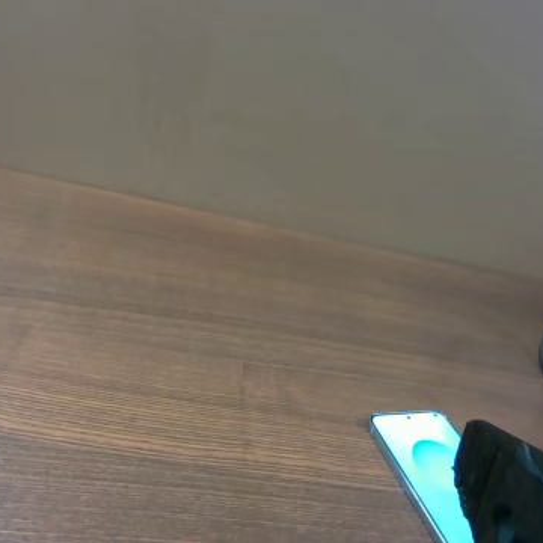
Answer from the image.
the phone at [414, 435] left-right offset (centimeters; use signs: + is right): +13.7
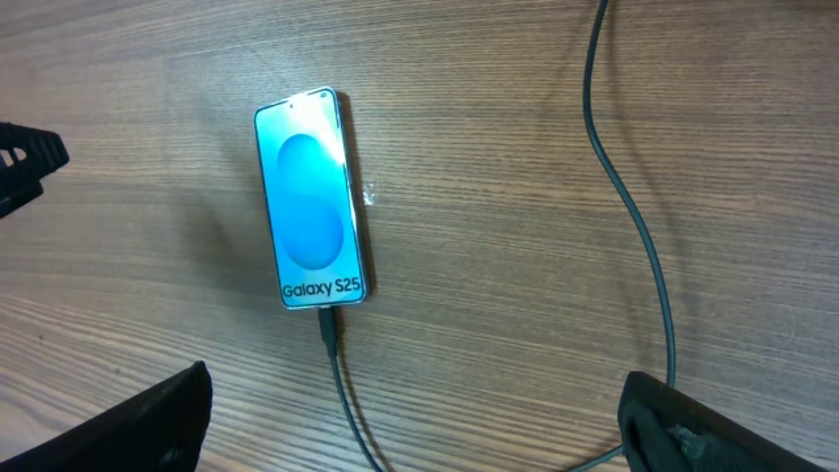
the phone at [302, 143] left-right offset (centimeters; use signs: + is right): -7.9
